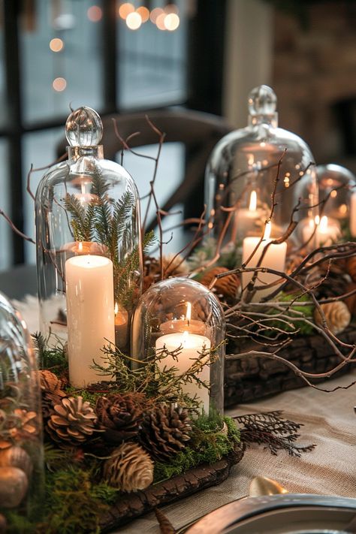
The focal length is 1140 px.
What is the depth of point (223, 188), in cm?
182.2
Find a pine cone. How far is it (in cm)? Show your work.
Location: (165, 431)
Edge pixels: (152, 457), (176, 407)
Size in pixels = √((176 − 152)² + (457 − 407)²) = 55 px
Real size ≈ 5.8 cm
Depth = focal length × real size ÷ size in pixels = 1140 × 5.8 ÷ 55 = 120.2 cm
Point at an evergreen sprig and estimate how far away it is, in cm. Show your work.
Location: (156, 375)
Edge pixels: (93, 367), (207, 382)
Size in pixels = √((207 − 93)² + (382 − 367)²) = 115 px
Real size ≈ 12.5 cm
Depth = focal length × real size ÷ size in pixels = 1140 × 12.5 ÷ 115 = 123.9 cm
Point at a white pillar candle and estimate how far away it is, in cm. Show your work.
Location: (88, 315)
Edge pixels: (85, 384), (91, 255)
Size in pixels = √((91 − 85)² + (384 − 255)²) = 129 px
Real size ≈ 14.6 cm
Depth = focal length × real size ÷ size in pixels = 1140 × 14.6 ÷ 129 = 129.0 cm
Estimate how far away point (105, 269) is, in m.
1.28
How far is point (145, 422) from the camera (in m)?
1.19
